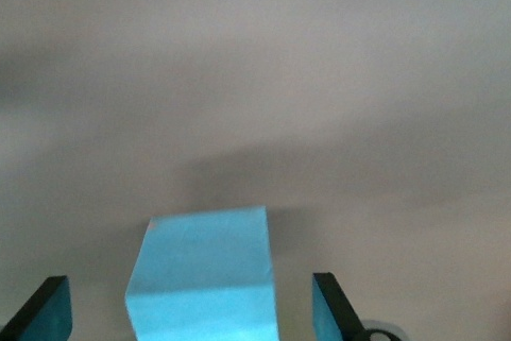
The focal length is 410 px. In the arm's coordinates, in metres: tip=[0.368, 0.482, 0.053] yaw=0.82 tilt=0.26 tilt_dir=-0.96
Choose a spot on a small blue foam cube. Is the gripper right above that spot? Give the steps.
Small blue foam cube: pixel (206, 293)
Spot straight below the gripper: (193, 279)
Offset right in the image: about 0.007 m
Offset up in the image: about 0.008 m (as if seen from straight overhead; perspective puts the point's pixel below the landing spot)
Image right, in the arm's axes = (cos(yaw), sin(yaw)) = (cos(0.82), sin(0.82)) = (0.682, 0.731)
Image up, in the arm's axes = (-sin(yaw), cos(yaw)) = (-0.731, 0.682)
Move = offset right * image right + offset up * image up = 0.007 * (0.682, 0.731) + 0.008 * (-0.731, 0.682) = (-0.001, 0.011) m
New position = tip + move = (0.368, 0.482) + (-0.001, 0.011) = (0.367, 0.493) m
Distance to move = sqrt((-0.001)^2 + 0.011^2) = 0.011 m
Lined up (within 0.02 m)? 0.011 < 0.02, so yes
